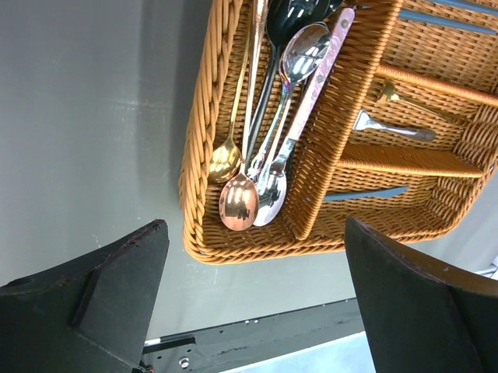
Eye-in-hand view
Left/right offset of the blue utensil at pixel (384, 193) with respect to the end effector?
Right 17.4cm
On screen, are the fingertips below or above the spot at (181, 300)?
Above
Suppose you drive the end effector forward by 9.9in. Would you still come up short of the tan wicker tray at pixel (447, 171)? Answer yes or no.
No
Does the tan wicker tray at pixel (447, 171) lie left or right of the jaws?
Right
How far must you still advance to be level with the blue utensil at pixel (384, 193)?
Approximately 17.5cm
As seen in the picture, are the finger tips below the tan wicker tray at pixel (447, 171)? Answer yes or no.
Yes
